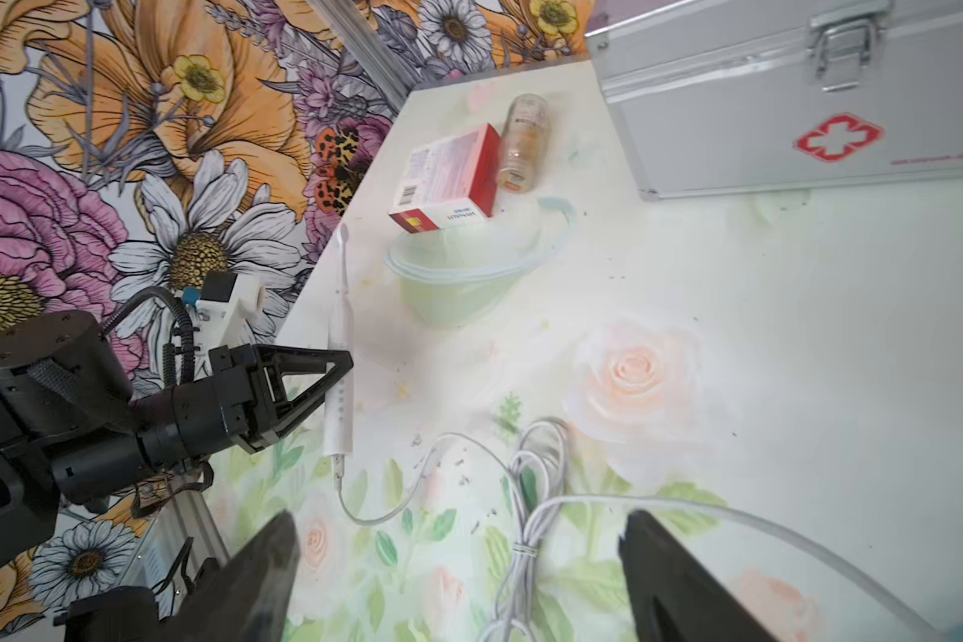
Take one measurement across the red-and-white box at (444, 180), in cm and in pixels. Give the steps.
True size ≈ 10.9 cm
Edges: (438, 140), (452, 226)
Size in the image = √((452 - 438)² + (226 - 140)²) = 87 px
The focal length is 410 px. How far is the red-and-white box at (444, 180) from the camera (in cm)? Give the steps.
Depth = focal length × true size / size in the image = 410 × 10.9 / 87 = 51.4 cm
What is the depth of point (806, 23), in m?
0.21
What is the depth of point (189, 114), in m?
0.57
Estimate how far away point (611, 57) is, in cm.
26.6
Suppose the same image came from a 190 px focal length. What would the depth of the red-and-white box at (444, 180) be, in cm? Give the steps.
Depth = focal length × true size / size in the image = 190 × 10.9 / 87 = 23.8 cm
